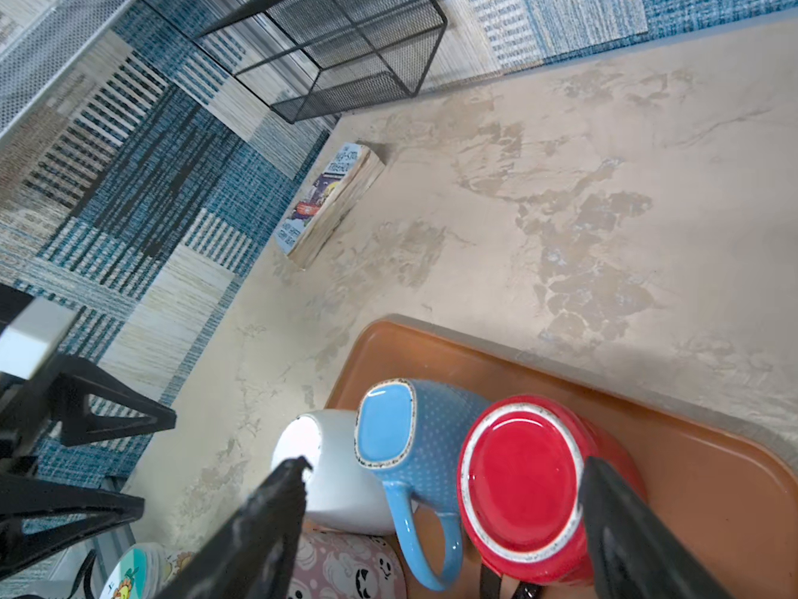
Question: With respect to the gripper, is the red mug at pixel (523, 491) located on the left or on the right?
a) right
b) left
Answer: a)

Question: The red mug at pixel (523, 491) - up or down from the gripper's centerline in the wrist image?
a) down
b) up
Answer: a)

Question: How far forward until the jaws are level with the red mug at pixel (523, 491)?
a) 7 centimetres
b) 32 centimetres
c) 15 centimetres
Answer: a)

